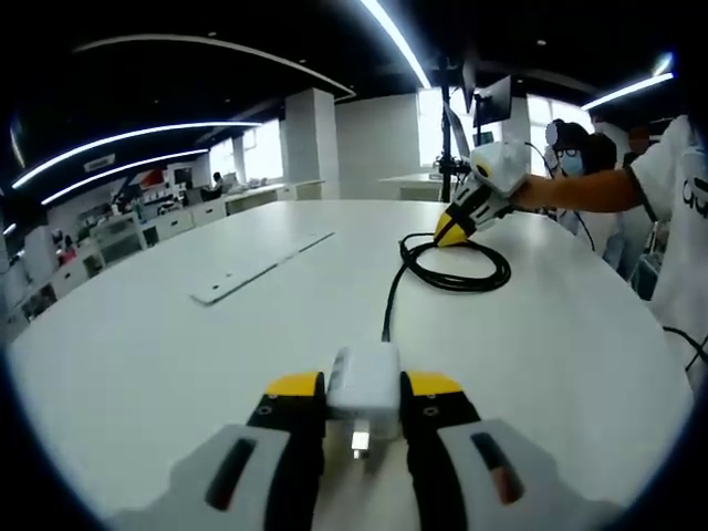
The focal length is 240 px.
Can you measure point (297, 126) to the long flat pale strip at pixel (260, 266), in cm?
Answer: Measured point to point, point (297, 126) and the long flat pale strip at pixel (260, 266) are 470.6 centimeters apart.
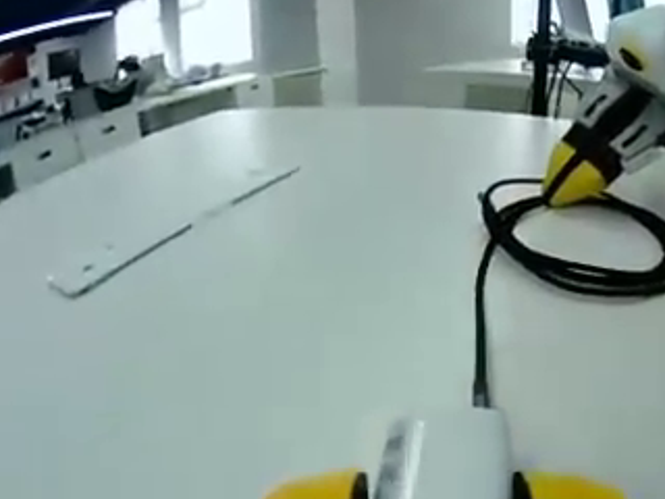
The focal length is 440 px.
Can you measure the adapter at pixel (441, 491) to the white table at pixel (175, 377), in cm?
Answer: Measured point to point, the adapter at pixel (441, 491) and the white table at pixel (175, 377) are 15.5 centimeters apart.
